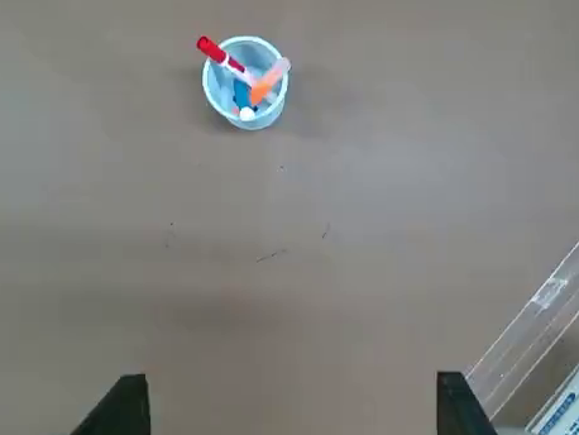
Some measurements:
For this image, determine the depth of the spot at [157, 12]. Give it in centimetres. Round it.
62

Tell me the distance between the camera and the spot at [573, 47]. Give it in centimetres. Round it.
60

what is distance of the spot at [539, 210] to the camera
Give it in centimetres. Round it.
61

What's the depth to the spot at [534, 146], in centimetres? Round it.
61

